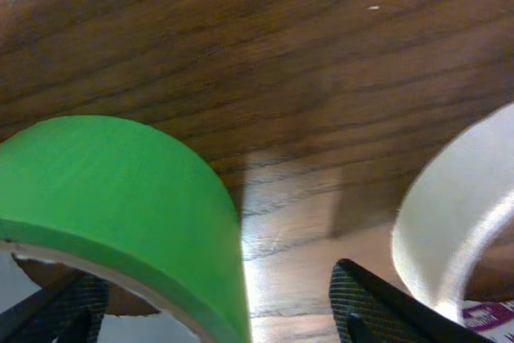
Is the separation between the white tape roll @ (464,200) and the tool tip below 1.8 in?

nope

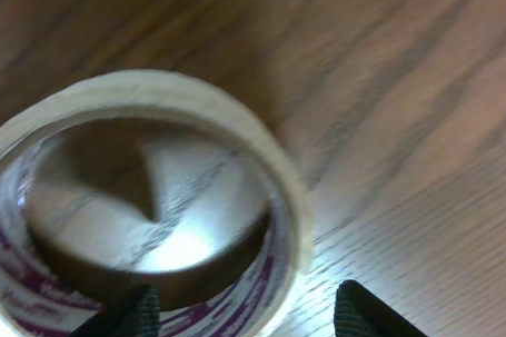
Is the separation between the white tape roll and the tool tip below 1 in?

nope

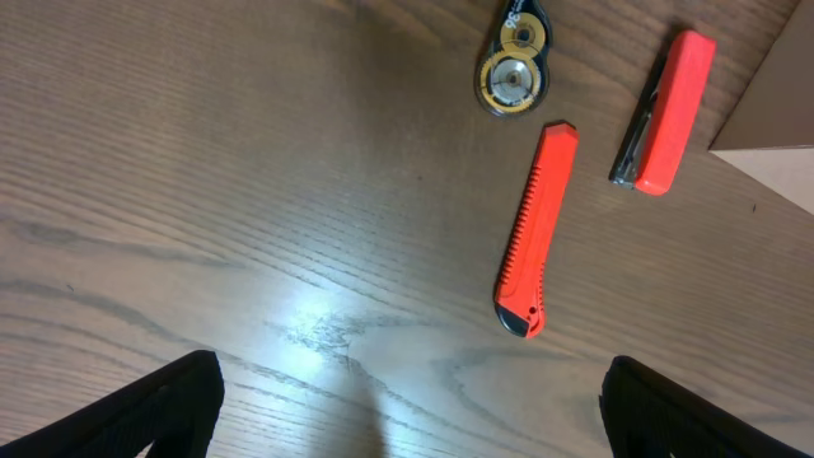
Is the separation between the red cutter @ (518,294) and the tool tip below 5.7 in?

nope

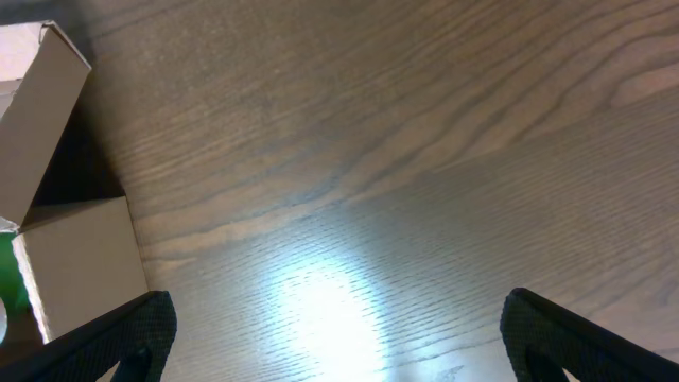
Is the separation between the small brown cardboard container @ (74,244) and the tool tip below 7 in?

nope

